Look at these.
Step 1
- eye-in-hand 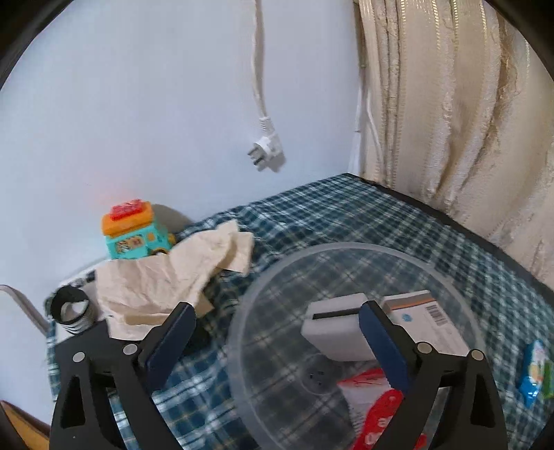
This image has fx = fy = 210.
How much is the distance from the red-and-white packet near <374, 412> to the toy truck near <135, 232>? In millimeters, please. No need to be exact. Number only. 271
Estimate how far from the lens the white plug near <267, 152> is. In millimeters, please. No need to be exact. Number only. 297
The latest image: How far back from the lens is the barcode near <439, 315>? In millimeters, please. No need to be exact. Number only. 147
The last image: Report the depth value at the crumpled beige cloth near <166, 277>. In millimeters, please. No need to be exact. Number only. 193
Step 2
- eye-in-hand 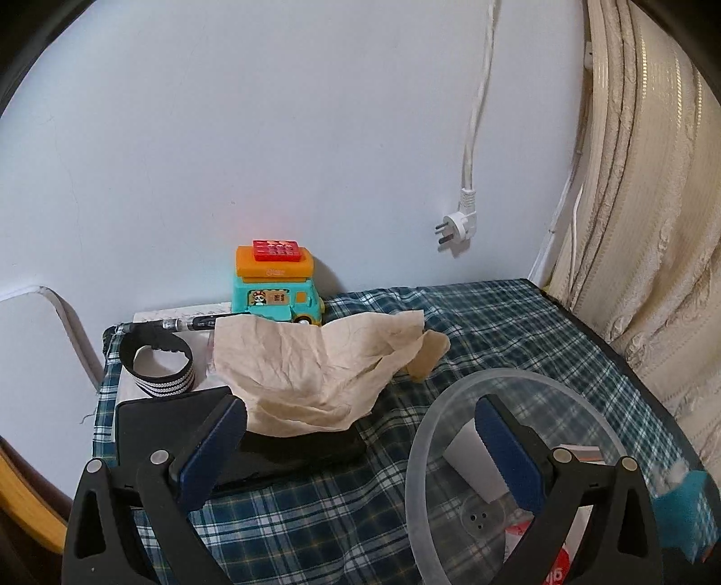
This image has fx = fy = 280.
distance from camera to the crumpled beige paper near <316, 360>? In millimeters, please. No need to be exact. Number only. 207
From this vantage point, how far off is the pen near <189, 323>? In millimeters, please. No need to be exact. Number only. 192
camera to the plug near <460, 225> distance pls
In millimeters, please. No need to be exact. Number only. 301
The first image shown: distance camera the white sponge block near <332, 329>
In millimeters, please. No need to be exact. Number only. 112
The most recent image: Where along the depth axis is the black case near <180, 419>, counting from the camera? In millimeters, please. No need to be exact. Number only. 145
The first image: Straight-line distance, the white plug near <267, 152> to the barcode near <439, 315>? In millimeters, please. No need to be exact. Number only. 301
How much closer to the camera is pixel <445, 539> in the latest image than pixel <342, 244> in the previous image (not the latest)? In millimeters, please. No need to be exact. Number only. 98
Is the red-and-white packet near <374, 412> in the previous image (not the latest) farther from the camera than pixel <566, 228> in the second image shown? no
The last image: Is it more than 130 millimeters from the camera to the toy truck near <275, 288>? yes
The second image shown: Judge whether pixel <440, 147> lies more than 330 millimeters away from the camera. no
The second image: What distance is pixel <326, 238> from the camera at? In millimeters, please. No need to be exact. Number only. 271
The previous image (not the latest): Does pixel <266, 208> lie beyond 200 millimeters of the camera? yes
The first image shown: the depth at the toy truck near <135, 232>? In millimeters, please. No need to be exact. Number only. 200
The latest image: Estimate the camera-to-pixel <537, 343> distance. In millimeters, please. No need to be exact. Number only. 311
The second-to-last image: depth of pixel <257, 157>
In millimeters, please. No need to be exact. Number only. 310
